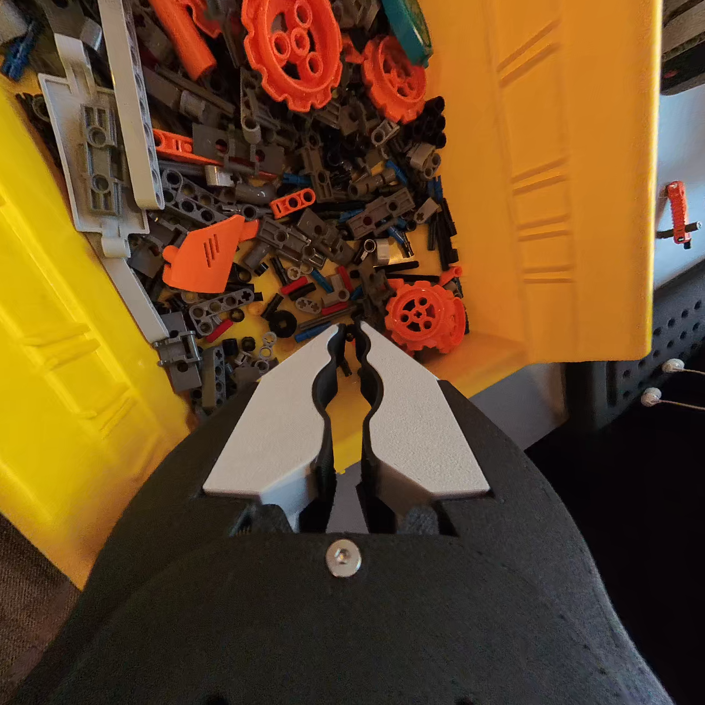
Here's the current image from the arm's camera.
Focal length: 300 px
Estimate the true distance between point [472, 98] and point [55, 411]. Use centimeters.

Estimated: 20.9 centimeters.

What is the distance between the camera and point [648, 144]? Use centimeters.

Around 10.6 centimeters.

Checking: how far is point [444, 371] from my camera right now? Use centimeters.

17.6 centimeters from the camera.

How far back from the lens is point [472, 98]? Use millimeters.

It's 148 millimeters away.

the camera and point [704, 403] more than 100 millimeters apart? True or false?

true

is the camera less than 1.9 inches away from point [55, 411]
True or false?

false

